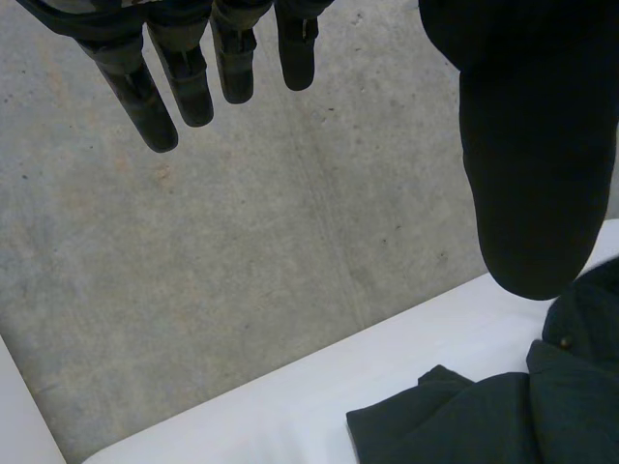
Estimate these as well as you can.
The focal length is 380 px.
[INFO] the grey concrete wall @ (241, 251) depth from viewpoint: 69 cm
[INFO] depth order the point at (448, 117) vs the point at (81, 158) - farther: the point at (448, 117)
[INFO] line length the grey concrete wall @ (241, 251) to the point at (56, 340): 34 cm
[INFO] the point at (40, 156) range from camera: 60 cm
